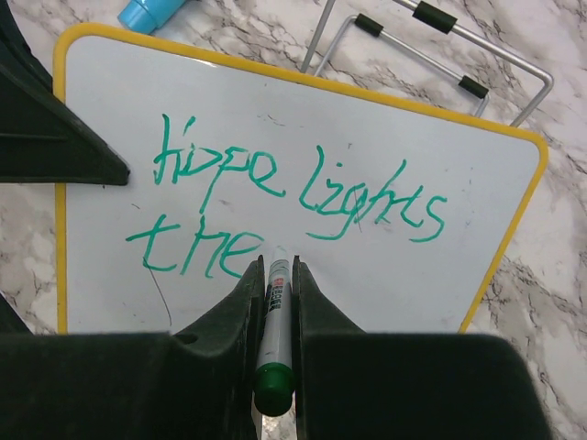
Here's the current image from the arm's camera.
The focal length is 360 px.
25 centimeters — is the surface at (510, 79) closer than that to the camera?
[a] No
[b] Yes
[a]
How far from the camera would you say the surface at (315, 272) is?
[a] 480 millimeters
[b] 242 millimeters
[b]
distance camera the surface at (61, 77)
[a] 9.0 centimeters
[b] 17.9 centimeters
[b]
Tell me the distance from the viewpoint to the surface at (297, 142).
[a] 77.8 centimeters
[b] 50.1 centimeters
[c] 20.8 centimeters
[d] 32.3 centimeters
[c]
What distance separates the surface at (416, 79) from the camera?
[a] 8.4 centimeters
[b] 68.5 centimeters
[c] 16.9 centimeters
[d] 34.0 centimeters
[d]
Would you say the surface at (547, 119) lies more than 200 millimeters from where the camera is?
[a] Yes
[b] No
[a]
